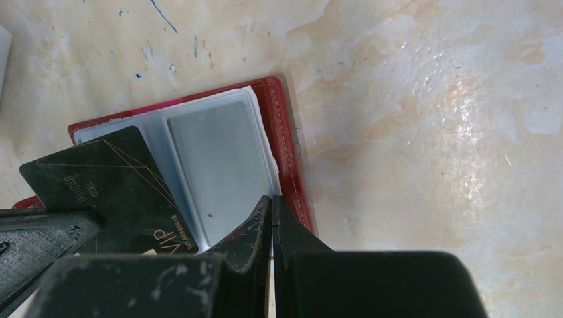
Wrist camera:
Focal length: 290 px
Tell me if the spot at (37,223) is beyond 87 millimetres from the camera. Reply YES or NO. YES
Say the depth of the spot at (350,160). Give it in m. The depth is 0.146 metres.
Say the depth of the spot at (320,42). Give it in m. Looks like 0.135 metres.
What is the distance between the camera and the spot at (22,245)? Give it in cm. Around 13.0 centimetres.
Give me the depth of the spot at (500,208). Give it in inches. It's 5.1 inches away.
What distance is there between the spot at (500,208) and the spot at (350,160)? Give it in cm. Close to 7.1 centimetres.
